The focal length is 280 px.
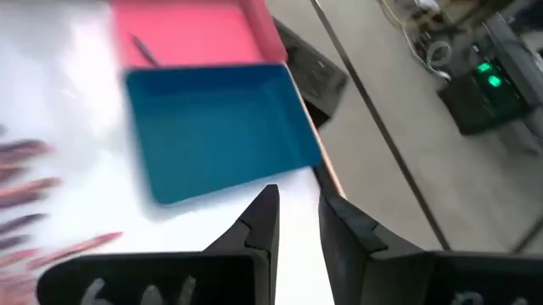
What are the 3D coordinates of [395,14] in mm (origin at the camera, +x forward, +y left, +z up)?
(2742, -1217, 1400)

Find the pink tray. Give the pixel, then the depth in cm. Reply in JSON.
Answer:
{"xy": [195, 30], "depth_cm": 52.7}

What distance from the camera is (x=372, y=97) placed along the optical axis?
2.049 m

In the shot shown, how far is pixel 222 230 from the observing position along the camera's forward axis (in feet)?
1.311

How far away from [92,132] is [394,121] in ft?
6.650

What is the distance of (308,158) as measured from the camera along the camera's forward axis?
1.520ft

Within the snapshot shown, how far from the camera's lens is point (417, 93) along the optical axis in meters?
2.331

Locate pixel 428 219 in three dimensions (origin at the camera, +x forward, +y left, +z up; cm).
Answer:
(177.4, -100.1, -42.8)

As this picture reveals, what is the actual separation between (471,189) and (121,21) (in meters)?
2.436

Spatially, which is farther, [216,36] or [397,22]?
[397,22]

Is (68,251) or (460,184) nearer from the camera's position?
(68,251)

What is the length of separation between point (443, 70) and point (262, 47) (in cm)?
275.6

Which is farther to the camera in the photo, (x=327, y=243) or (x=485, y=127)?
(x=485, y=127)

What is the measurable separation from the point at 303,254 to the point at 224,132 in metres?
0.236

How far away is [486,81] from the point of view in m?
2.344

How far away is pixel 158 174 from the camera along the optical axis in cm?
39.3

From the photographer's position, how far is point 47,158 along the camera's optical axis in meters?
0.344

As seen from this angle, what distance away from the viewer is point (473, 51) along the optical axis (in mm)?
2638
